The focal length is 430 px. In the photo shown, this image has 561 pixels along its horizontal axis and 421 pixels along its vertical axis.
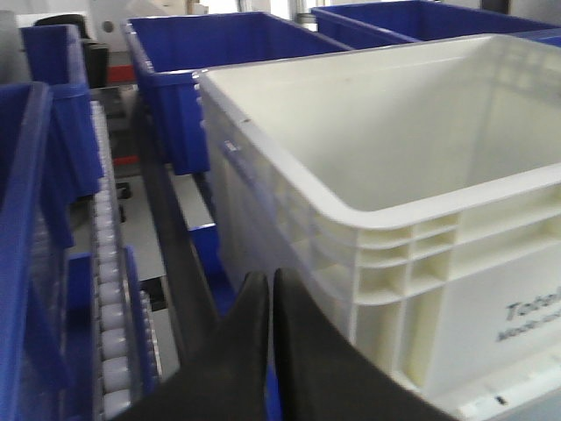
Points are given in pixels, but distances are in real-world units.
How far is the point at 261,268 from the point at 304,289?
25.0 centimetres

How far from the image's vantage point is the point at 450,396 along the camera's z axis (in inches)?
11.43

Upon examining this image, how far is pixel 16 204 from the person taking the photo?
0.934ft

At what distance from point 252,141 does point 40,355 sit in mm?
215

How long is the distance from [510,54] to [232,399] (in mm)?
543

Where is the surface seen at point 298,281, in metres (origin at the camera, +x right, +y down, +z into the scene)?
(0.007, 0.022, 0.106)

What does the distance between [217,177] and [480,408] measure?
0.27 meters

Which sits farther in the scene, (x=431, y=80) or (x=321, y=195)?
(x=431, y=80)

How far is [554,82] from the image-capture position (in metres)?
0.45

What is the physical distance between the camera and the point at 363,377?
0.07m

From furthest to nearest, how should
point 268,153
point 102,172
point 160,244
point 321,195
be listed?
point 102,172 > point 160,244 > point 268,153 > point 321,195

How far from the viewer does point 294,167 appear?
0.24 m

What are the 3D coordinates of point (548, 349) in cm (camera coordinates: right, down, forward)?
(20.1, 11.5, 31.6)

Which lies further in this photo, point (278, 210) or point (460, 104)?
point (460, 104)

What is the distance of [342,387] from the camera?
0.07 m

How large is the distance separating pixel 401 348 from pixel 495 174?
36.7cm

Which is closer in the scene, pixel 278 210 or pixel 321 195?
pixel 321 195

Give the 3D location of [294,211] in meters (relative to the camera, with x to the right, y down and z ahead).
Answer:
(0.013, 0.012, 0.237)

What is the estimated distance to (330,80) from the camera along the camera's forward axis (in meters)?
0.46

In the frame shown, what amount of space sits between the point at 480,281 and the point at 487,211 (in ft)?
0.15

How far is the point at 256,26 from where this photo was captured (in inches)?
38.98

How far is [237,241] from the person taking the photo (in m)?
0.41

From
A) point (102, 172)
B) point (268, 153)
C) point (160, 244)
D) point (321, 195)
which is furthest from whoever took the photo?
point (102, 172)
